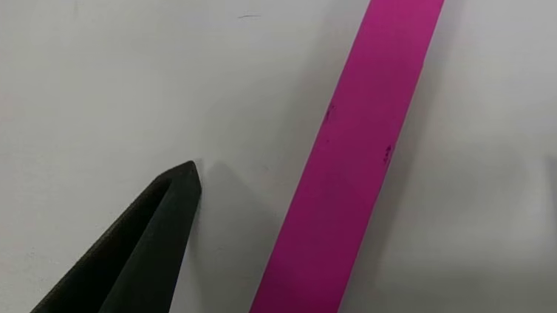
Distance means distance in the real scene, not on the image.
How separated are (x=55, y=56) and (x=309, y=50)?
0.075 metres

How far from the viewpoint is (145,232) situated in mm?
101

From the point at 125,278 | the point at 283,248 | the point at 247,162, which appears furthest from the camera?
the point at 247,162

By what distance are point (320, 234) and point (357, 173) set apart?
19mm

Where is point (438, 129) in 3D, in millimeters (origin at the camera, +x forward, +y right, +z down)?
(140, 48, -8)

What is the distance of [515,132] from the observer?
0.139 meters

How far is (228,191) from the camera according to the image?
138mm

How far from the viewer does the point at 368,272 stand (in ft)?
0.418

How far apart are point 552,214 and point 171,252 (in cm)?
10.5

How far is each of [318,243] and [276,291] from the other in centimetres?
1.5

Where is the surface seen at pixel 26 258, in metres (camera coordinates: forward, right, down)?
(0.135, -0.066, 0.027)

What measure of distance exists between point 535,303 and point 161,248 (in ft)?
0.326

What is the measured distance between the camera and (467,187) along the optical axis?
0.439 feet

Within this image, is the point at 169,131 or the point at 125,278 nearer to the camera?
the point at 125,278

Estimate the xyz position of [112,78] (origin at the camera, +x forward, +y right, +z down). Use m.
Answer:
(0.152, -0.048, -0.023)

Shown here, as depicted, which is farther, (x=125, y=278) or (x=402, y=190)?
(x=402, y=190)

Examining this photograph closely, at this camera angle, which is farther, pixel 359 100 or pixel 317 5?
pixel 317 5

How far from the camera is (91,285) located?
92mm

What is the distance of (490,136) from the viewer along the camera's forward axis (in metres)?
0.139

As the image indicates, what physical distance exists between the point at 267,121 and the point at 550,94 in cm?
8.8

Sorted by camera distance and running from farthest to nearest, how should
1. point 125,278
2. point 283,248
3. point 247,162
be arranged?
point 247,162, point 283,248, point 125,278

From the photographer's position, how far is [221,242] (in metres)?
0.133

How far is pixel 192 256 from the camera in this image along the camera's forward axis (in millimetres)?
132
